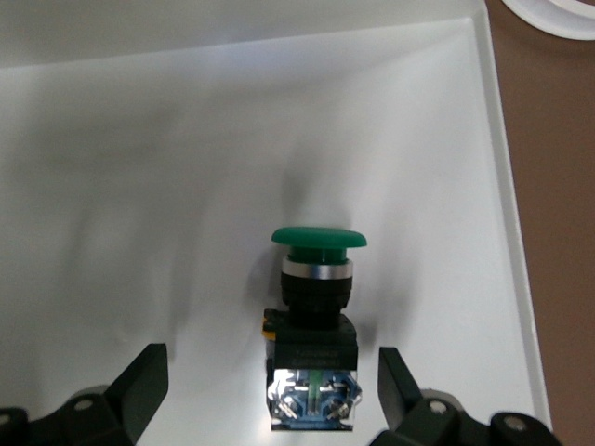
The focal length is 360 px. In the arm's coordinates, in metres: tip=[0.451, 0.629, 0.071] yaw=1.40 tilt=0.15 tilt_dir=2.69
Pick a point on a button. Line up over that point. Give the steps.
Button: at (316, 315)
Where the gripper would land: (276, 355)
Offset right in the picture ≈ 0.017 m
Offset up in the picture ≈ 0.023 m
Picture right, in the arm's axes = (cos(yaw), sin(yaw)) = (cos(1.40), sin(1.40)) = (0.170, 0.985)
Picture up, in the arm's axes = (-sin(yaw), cos(yaw)) = (-0.985, 0.170)
Move = offset right × picture right + offset up × picture up = 0.017 × (0.170, 0.985) + 0.023 × (-0.985, 0.170) = (-0.020, 0.021) m
Goal = tip + move = (0.451, 0.629) + (-0.020, 0.021) = (0.431, 0.650) m
Distance to move = √((-0.020)² + 0.021²) = 0.029 m
Lined up to begin with (within 0.02 m)? 0.029 ≥ 0.02, so no
